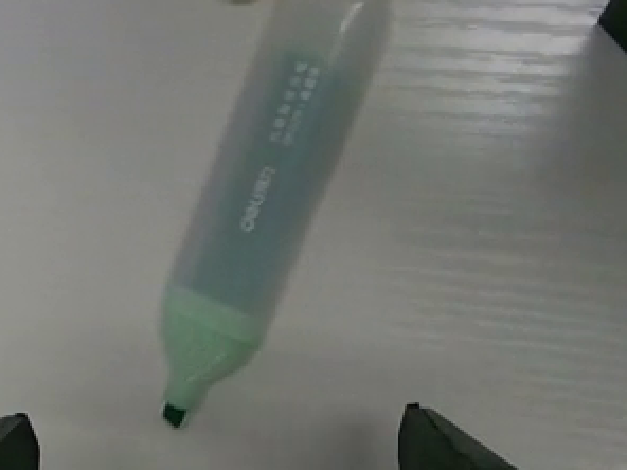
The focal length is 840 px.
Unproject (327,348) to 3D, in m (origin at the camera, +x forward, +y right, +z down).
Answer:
(0.185, 0.003, 0.025)

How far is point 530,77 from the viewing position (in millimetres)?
180

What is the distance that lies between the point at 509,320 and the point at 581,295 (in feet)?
0.050

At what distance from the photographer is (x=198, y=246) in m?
0.185

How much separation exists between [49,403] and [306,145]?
0.087m

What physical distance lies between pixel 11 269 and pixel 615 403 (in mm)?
139

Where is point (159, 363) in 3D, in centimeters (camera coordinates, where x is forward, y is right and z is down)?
(19.1, -3.6, 3.0)

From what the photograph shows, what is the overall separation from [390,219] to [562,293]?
39 millimetres

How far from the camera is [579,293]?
0.178m

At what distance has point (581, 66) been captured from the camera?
179mm

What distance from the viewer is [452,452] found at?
0.389ft

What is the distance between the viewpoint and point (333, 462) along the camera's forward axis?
7.25 inches

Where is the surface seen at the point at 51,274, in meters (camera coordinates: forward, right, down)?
(0.195, -0.062, 0.009)

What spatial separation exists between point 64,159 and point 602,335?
12.6cm

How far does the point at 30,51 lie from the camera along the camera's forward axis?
197 mm

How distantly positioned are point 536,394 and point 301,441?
2.03 inches

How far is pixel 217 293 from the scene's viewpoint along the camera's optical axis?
17.9 centimetres

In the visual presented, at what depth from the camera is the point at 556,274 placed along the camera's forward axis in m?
0.178
